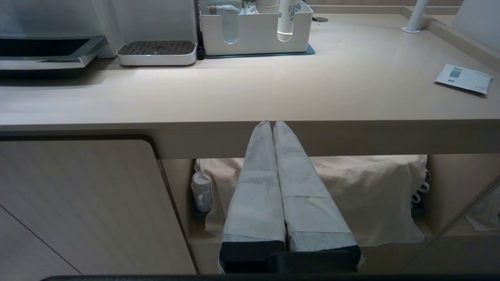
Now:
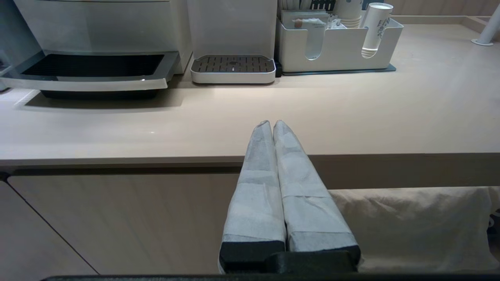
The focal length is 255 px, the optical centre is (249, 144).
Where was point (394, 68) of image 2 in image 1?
[313, 52]
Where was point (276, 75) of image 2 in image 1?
[198, 58]
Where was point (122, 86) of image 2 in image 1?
[42, 65]
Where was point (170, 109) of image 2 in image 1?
[93, 86]
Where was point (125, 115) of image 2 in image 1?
[48, 91]
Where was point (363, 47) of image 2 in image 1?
[278, 31]
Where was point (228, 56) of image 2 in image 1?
[157, 42]
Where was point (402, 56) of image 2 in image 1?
[326, 41]
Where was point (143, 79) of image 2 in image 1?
[61, 58]
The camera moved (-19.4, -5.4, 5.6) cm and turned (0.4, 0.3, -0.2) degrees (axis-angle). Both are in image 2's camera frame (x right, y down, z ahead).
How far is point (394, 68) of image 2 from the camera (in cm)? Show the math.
Same point in image 1: (313, 52)
Lens distortion: small
With the camera's turn undone = (313, 52) rotated by (-0.4, -0.3, 0.2) degrees = (312, 54)
Shift in x = 312 - 394 = -82 px
Pixels from centre = 312 - 249 = 63 px
Depth = (focal length * move right - pixels from centre * move ahead) / shift = (255 * (-19.4) - 63 * 5.6) / (-82) = (-4947 - 352.8) / (-82) = -5299.8 / (-82) = 64.6 cm
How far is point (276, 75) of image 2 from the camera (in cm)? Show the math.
Same point in image 1: (198, 58)
Lens distortion: small
With the camera's turn undone = (198, 58) rotated by (-0.4, -0.3, 0.2) degrees = (197, 60)
Shift in x = 197 - 276 = -79 px
Pixels from centre = 197 - 249 = -52 px
Depth = (focal length * move right - pixels from centre * move ahead) / shift = (255 * (-19.4) - (-52) * 5.6) / (-79) = (-4947 - (-291.2)) / (-79) = -4655.8 / (-79) = 58.9 cm
